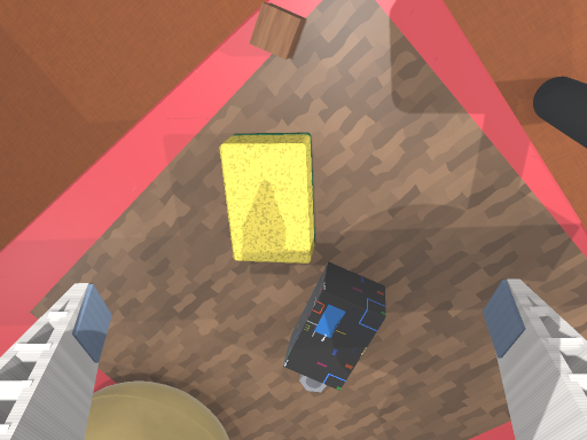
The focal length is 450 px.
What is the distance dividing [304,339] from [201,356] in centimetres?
15.3

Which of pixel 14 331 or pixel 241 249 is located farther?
pixel 14 331

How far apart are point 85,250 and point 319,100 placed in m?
0.281

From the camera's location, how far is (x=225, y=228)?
1.359 feet

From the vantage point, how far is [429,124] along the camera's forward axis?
344mm

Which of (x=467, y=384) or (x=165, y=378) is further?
(x=165, y=378)

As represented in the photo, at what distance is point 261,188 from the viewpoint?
1.152ft

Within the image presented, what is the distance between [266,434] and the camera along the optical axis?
522mm

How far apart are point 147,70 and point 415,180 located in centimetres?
85.3

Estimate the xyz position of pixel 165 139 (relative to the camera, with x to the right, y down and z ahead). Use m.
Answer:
(-0.110, -0.070, 0.387)

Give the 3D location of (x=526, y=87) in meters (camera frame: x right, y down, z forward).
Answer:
(0.475, -0.269, 0.911)

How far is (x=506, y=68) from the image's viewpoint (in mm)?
902

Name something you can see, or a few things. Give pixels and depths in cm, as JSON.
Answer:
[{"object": "box", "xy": [336, 325], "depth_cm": 37.9}, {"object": "cube", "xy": [276, 30], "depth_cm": 30.8}, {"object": "sponge", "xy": [269, 196], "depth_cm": 35.3}]

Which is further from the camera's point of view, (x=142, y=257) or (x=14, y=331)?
(x=14, y=331)

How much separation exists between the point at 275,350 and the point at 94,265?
206 millimetres

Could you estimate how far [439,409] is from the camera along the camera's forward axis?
462 mm

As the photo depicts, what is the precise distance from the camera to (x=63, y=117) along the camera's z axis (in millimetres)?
1114

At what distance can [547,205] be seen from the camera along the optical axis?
0.356 metres
